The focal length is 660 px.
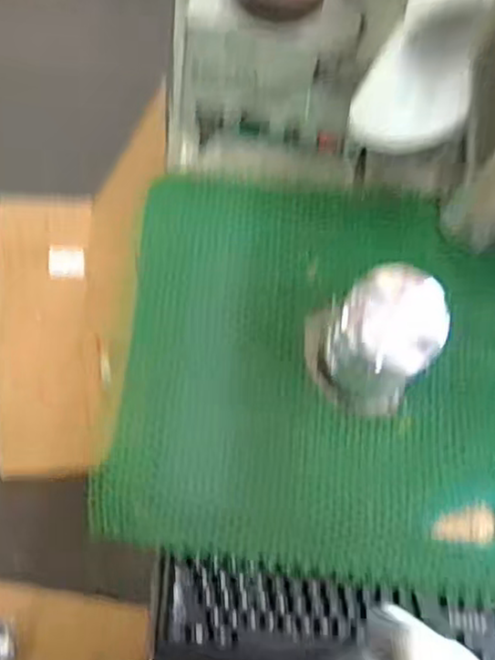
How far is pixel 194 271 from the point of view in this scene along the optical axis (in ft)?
2.396

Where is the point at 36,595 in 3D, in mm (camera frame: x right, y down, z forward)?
(-392, 494, 1123)

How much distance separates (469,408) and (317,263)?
22.2 centimetres

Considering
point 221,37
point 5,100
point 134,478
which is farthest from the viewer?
point 5,100

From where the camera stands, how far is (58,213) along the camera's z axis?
1695 mm

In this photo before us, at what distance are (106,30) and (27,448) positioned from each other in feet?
4.459

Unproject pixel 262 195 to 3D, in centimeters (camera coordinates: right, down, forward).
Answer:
(1.2, -14.3, 80.2)

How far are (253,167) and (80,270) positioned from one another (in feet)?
2.924

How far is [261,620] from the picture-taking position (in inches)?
26.18

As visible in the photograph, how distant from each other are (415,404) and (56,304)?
1.094 meters

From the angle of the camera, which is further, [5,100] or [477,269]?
[5,100]

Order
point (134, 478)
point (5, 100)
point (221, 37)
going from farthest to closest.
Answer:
point (5, 100) > point (221, 37) > point (134, 478)

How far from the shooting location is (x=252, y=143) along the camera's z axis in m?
0.825

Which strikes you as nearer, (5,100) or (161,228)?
(161,228)

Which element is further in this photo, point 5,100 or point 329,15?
point 5,100

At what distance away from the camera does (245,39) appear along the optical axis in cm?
73.7

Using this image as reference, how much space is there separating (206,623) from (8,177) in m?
1.802

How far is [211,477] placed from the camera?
0.674 metres

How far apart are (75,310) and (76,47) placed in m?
0.974

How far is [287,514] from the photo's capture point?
2.250 feet

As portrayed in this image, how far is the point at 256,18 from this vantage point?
71.7 cm

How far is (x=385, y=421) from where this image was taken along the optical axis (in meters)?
0.685

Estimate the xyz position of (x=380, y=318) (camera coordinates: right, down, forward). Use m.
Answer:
(0.118, -0.004, 0.645)
